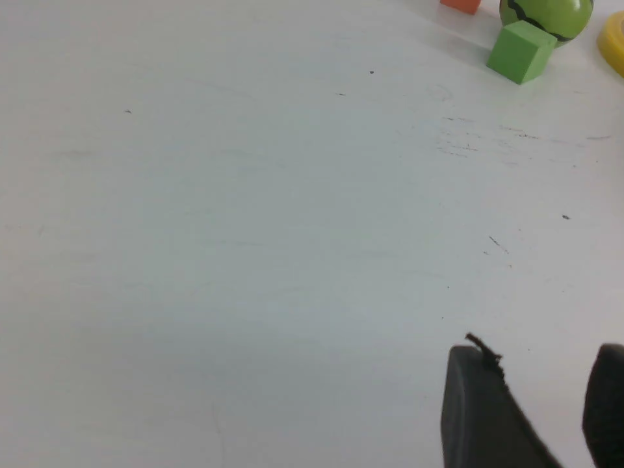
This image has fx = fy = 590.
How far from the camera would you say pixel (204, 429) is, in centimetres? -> Approximately 21.2 cm.
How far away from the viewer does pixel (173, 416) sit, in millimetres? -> Approximately 213 mm.
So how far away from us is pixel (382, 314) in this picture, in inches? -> Approximately 10.6 in.
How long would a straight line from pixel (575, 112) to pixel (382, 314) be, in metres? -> Approximately 0.288 m.
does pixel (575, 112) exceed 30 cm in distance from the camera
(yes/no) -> Yes.
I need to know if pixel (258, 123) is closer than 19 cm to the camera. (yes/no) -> No.
